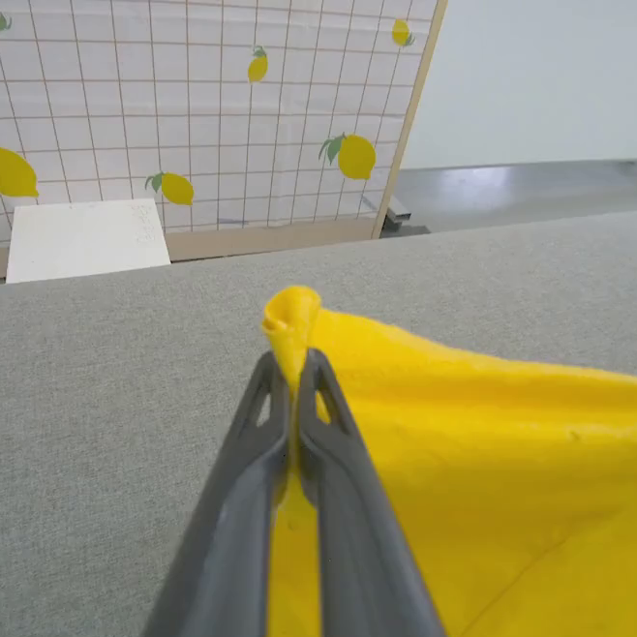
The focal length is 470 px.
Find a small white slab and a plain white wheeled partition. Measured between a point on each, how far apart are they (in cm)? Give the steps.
Small white slab: at (87, 239), depth ≈ 71.0 cm
Plain white wheeled partition: at (577, 78), depth ≈ 112.9 cm
Offset across the image ≈ 113.3 cm
Depth offset = 112.9 - 71.0 = 41.9 cm
Straight-line distance = sqrt(offset across the image^2 + depth offset^2) = sqrt(113.3^2 + 41.9^2) = 120.8 cm
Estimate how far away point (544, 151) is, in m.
1.262
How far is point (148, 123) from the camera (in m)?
0.718
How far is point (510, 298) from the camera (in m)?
0.350
